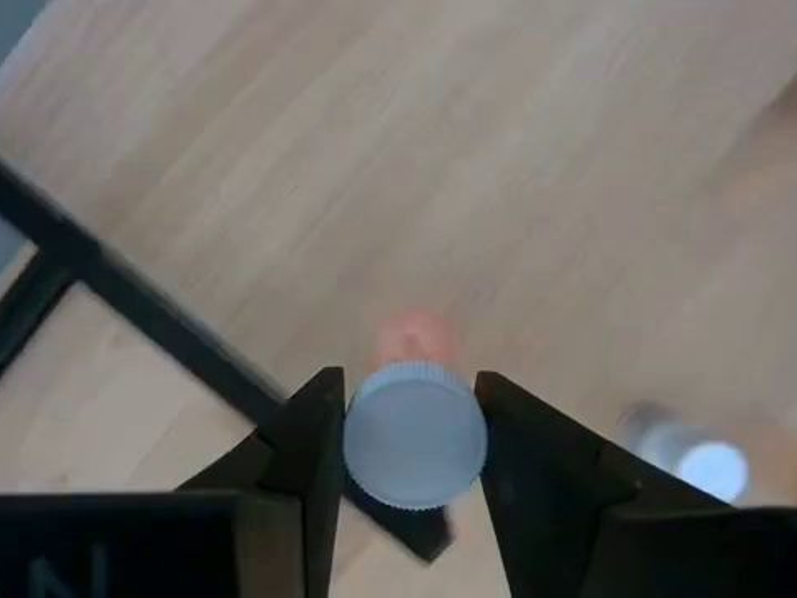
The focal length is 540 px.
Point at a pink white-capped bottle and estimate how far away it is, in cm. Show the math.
Position in the image: (412, 427)
Edges: (380, 362), (443, 505)
Size in pixels = sqrt((443 - 380)^2 + (505 - 362)^2) = 156 px
Actual size: about 2.7 cm
Distance = focal length * actual size / size in pixels = 540 * 2.7 / 156 = 9.3 cm
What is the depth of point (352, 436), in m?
0.090
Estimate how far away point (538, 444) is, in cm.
7.3
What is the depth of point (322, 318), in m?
0.170
